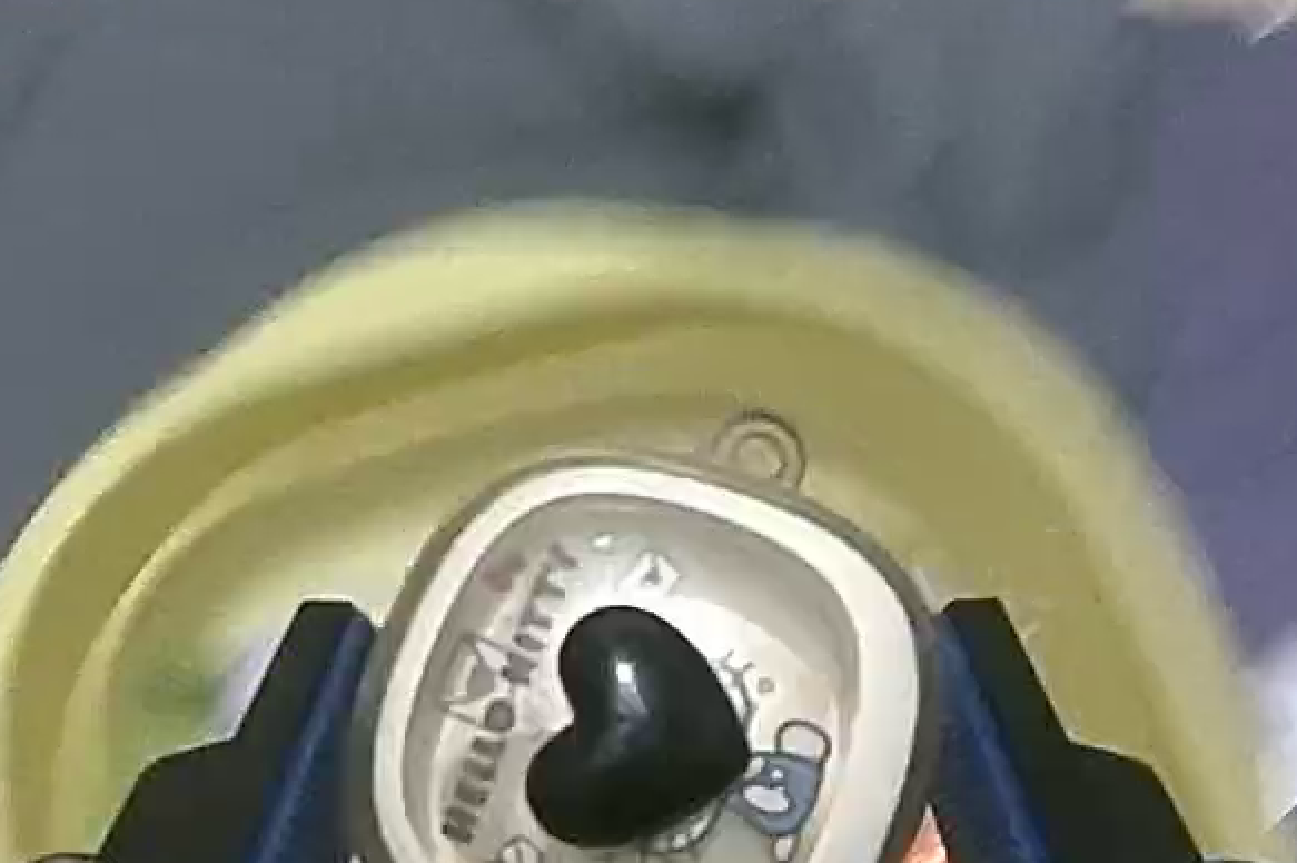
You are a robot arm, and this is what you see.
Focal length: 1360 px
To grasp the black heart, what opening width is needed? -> 0.7 in
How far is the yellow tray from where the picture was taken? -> 11.0 in
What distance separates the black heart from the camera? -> 4.2 in
